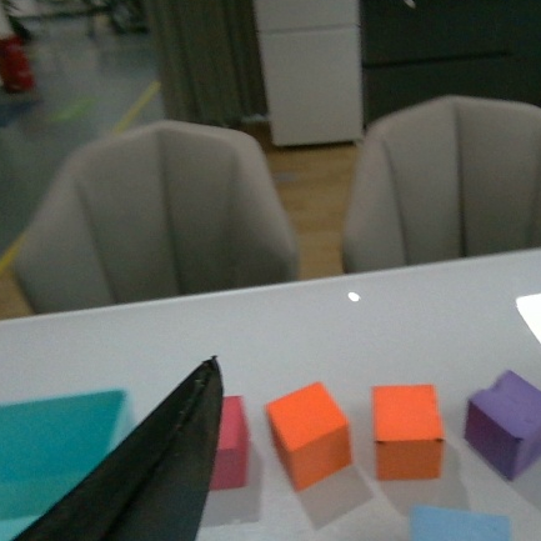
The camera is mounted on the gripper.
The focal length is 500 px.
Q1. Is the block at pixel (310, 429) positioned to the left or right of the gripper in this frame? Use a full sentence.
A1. In this image, the block at pixel (310, 429) sits on the gripper's left.

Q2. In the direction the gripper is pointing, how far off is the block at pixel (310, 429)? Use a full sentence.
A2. The approach-axis offset between the TCP and the block at pixel (310, 429) is 0.222 m.

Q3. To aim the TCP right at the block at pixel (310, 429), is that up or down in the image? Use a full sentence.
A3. To point right at the block at pixel (310, 429), the image-frame shift for the gripper is down.

